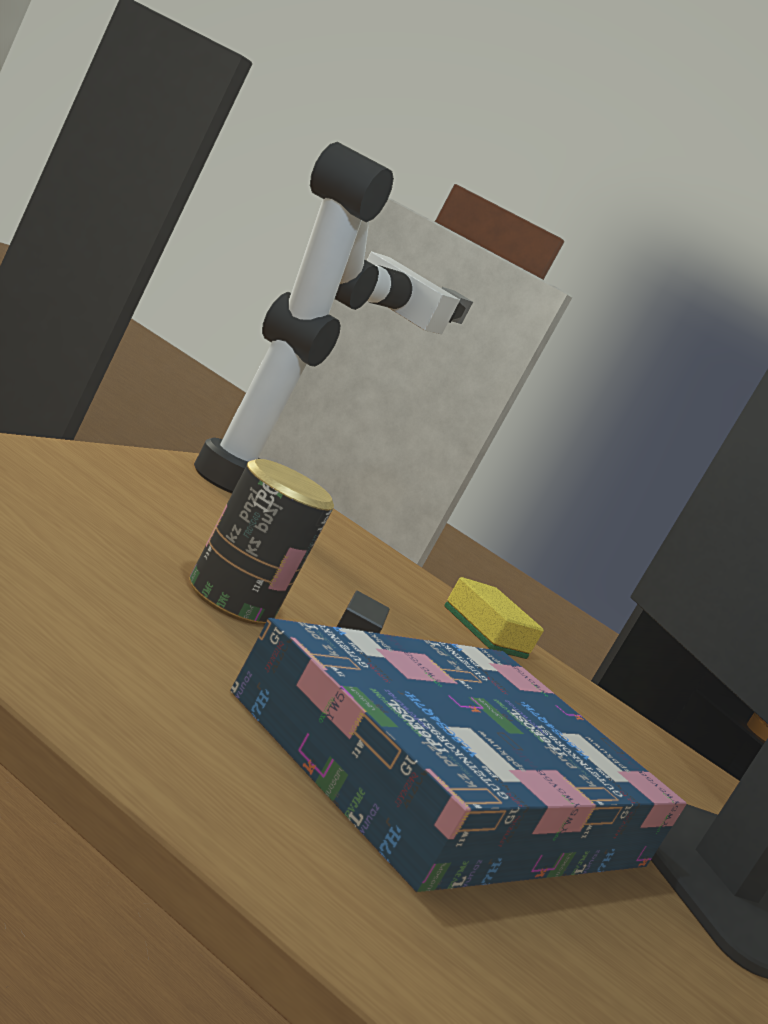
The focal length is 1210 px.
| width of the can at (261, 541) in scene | 3 inches |
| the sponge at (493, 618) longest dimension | 4 inches |
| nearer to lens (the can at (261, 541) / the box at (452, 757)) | the box |
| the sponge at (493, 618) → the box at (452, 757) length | 19 inches |
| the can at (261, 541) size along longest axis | 5 inches |
